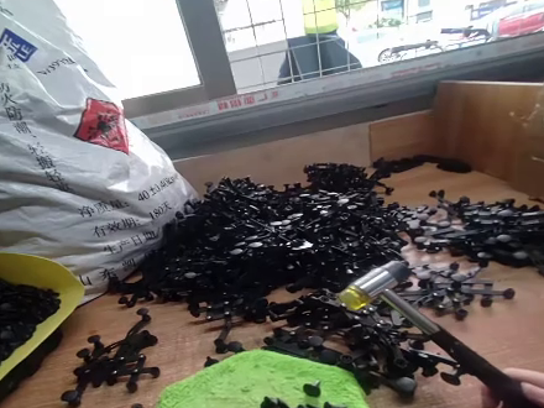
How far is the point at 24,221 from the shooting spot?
499 millimetres

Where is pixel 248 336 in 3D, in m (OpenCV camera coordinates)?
(-0.027, 0.205, 0.427)

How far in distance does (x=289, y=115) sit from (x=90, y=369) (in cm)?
73.0

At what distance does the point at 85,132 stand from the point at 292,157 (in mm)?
473

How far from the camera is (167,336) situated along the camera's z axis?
0.439 meters

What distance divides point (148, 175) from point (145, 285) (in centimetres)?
22.0

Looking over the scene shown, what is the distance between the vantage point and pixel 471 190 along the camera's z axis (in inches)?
29.21

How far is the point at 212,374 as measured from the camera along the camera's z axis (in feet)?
1.099

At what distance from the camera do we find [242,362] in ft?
1.138

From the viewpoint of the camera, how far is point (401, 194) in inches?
30.04

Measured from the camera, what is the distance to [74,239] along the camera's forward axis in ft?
1.701

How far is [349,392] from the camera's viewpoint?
0.299 meters

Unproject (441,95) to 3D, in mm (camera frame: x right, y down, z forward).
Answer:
(349, -291, 934)

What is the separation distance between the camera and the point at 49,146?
20.07 inches

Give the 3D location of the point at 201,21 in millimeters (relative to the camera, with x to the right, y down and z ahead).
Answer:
(-132, -420, 786)

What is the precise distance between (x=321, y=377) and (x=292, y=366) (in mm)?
31
